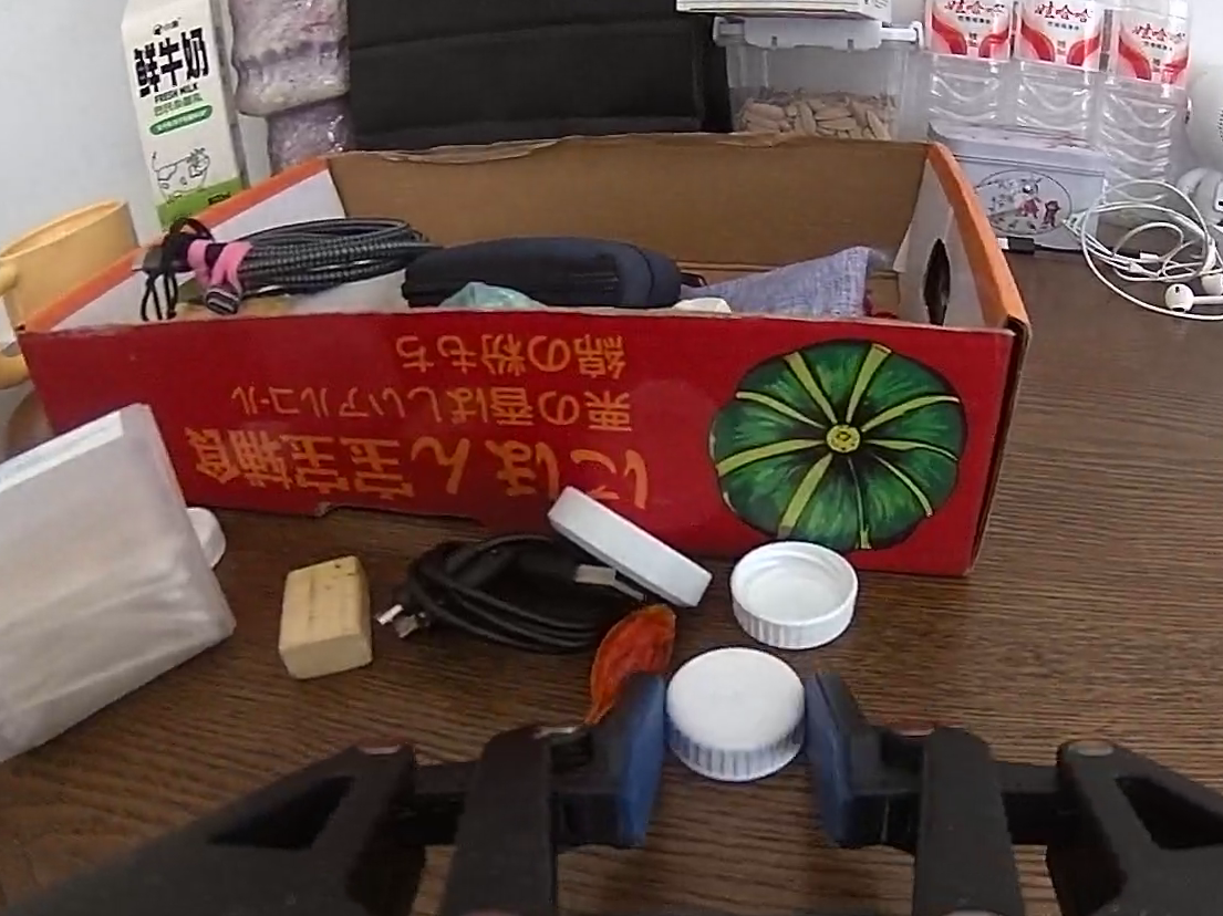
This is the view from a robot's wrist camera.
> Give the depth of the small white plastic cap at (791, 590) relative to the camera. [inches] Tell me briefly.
Measured from the camera, the small white plastic cap at (791, 590) is 7.8 inches away.
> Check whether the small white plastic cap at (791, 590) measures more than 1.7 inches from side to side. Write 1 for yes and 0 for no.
0
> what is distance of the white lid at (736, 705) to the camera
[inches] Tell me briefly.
From where the picture was taken, the white lid at (736, 705) is about 5.2 inches away.
